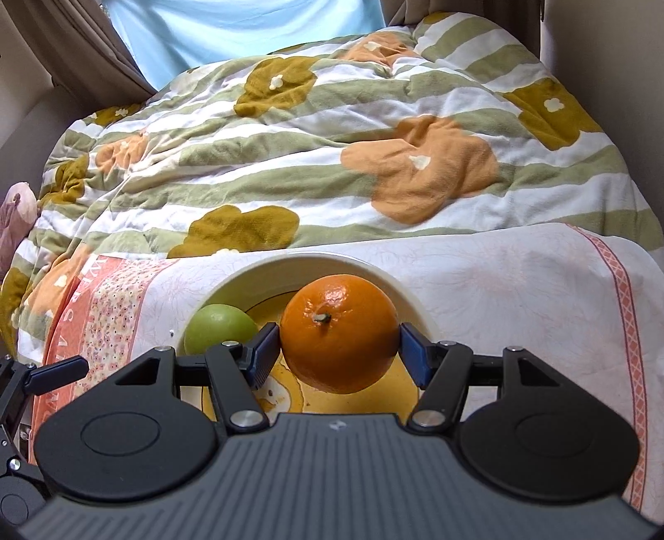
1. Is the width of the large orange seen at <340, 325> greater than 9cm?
No.
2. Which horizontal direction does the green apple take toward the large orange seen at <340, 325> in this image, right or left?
Right.
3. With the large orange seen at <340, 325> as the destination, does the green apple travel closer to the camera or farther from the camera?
Closer.
